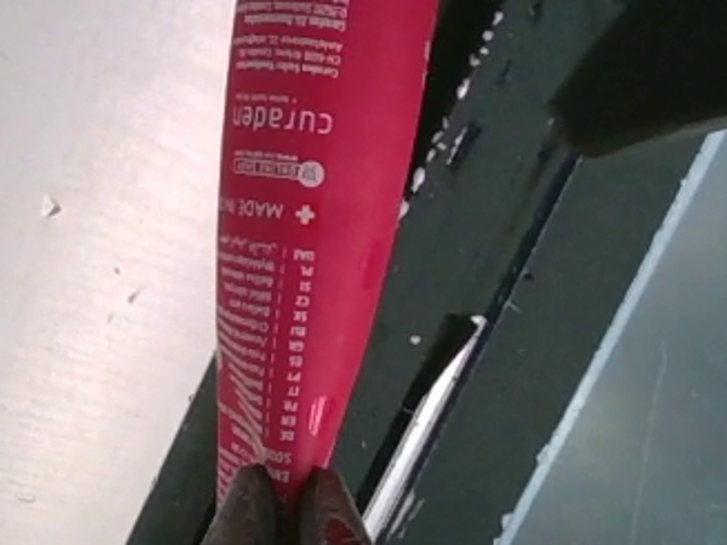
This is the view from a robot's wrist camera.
true distance the spot at (190, 179) to the spot at (399, 414):
12.6 cm
the spot at (514, 337) distance from viewpoint:
38.2 cm
the spot at (399, 414) depth estimate:
36.7 cm
the spot at (623, 412) z-depth:
42.7 cm
